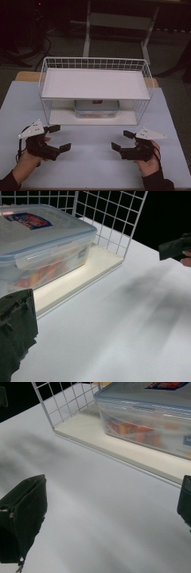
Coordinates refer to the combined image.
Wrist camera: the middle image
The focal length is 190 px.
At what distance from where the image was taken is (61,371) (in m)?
0.193

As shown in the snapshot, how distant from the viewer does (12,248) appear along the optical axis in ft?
0.676

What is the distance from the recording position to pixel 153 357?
0.233m

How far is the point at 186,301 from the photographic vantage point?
0.366 meters

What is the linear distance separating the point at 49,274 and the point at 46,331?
0.082 meters

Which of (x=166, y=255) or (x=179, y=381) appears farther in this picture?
(x=166, y=255)

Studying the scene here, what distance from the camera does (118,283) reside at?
0.361m

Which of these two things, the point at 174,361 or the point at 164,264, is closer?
the point at 174,361

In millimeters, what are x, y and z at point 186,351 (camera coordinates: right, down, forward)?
(127, 91, 254)

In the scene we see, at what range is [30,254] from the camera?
0.214m

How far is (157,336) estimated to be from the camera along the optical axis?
0.870ft

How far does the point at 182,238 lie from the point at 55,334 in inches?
9.06

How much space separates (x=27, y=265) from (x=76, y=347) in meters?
0.109

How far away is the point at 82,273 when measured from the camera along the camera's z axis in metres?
0.330

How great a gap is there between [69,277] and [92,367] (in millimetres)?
151

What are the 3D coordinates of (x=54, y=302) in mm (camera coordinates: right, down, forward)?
(-55, 21, 259)

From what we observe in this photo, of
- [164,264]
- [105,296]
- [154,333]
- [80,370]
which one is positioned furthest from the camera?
[164,264]

